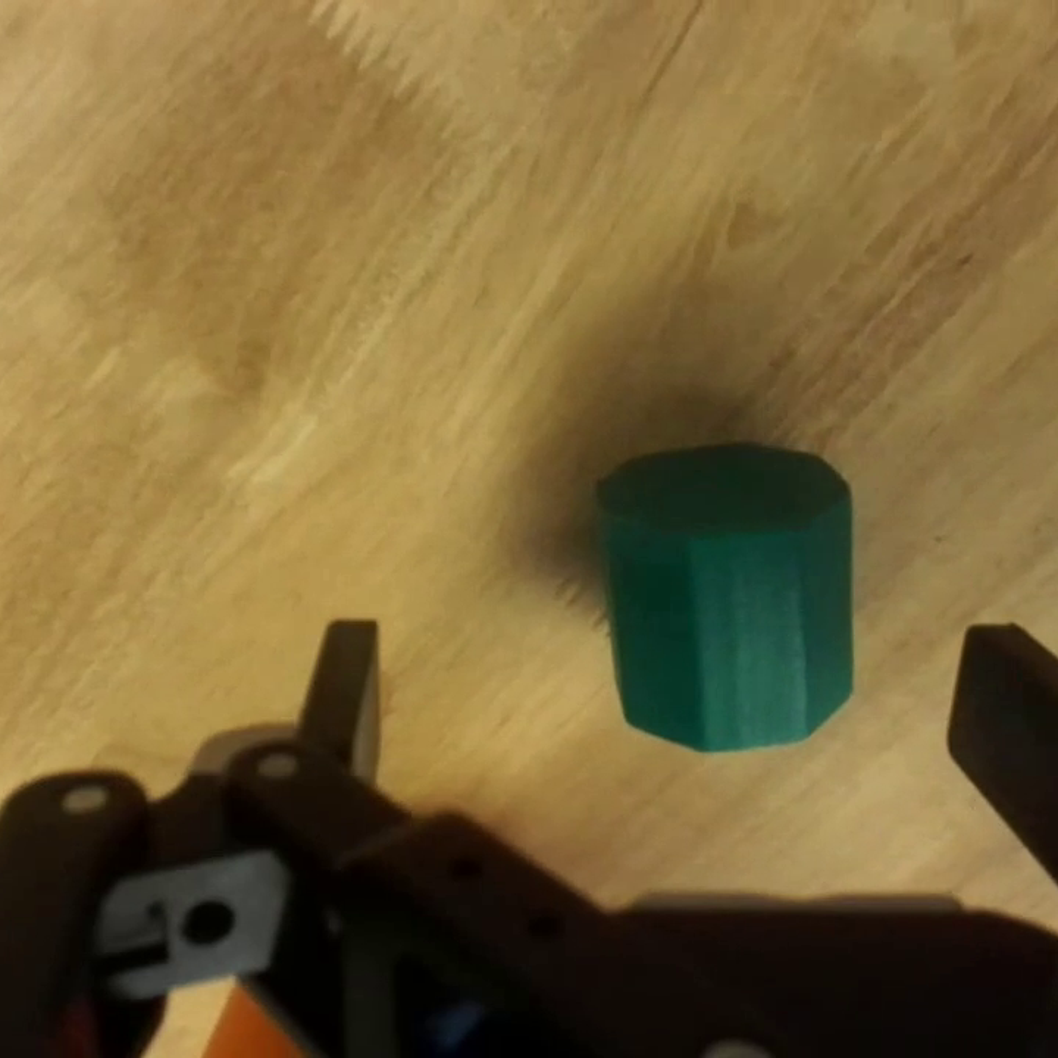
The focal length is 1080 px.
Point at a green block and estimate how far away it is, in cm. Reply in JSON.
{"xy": [733, 619], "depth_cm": 15.8}
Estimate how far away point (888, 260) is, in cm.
17.5
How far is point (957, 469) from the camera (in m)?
0.189
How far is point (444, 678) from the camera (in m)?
0.206
